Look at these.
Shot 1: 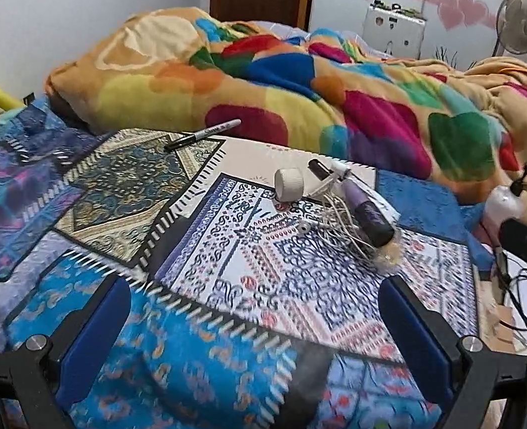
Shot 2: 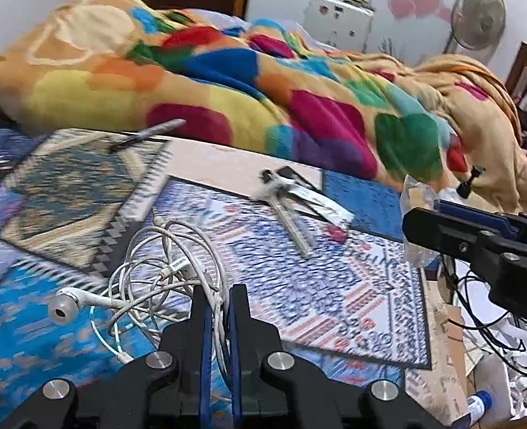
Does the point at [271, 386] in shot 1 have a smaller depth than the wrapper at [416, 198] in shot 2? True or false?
False.
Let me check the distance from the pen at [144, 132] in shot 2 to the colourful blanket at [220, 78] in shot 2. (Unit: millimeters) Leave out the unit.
192
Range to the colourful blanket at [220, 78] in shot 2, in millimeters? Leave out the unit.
555
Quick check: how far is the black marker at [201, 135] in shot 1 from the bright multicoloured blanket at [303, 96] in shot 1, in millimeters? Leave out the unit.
191
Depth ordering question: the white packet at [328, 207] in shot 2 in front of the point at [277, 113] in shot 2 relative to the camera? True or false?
True.
